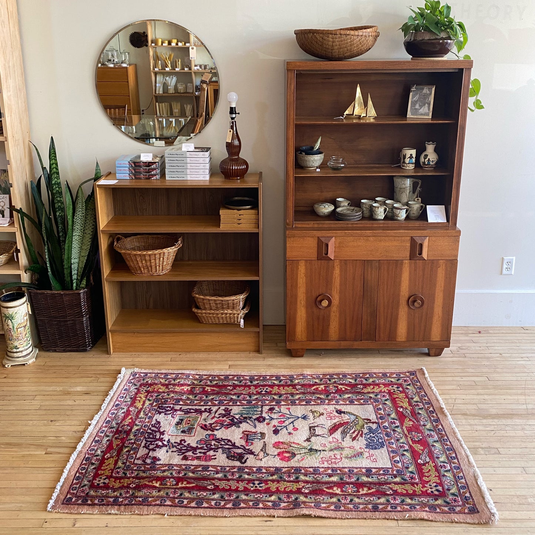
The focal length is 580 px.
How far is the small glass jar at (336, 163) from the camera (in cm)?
319.7
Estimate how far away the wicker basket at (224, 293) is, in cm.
337.3
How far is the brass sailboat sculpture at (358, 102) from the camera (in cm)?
312.1
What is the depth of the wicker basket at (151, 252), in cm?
319.9
